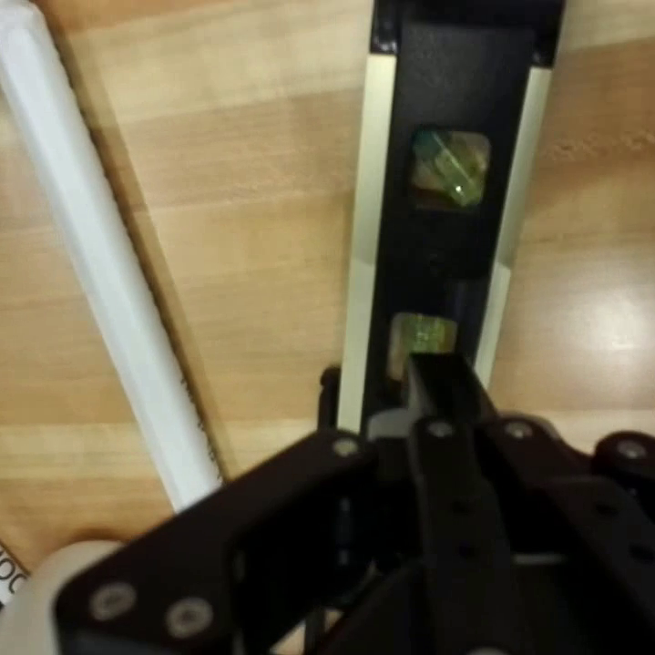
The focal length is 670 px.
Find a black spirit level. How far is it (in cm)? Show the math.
Position in the image: (439, 246)
Edge pixels: (354, 203), (521, 221)
Apparent size = sqrt((521 - 354)^2 + (221 - 203)^2) = 168 px
Actual size: about 4.0 cm
Depth = focal length * actual size / apparent size = 670 * 4.0 / 168 = 16.0 cm
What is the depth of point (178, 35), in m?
0.184
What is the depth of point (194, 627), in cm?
8.5
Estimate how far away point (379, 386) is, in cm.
18.7
